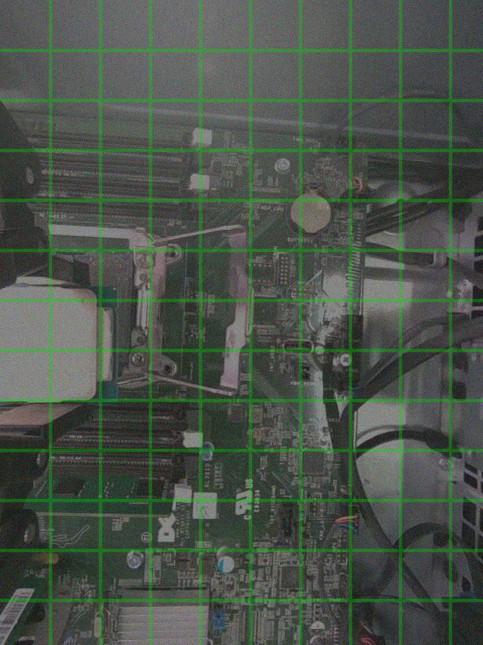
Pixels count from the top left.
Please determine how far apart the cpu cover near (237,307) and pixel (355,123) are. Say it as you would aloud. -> ten centimetres
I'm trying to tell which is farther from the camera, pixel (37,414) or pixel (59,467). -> pixel (59,467)
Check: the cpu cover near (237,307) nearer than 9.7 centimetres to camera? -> no
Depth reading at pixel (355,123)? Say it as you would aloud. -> nineteen centimetres
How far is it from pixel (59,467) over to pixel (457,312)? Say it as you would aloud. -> twenty-two centimetres
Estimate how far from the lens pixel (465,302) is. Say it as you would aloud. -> twenty-one centimetres
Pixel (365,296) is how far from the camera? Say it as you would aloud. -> twenty-two centimetres
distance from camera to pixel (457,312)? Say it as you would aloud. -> twenty-two centimetres
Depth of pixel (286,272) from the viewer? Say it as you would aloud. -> twenty centimetres
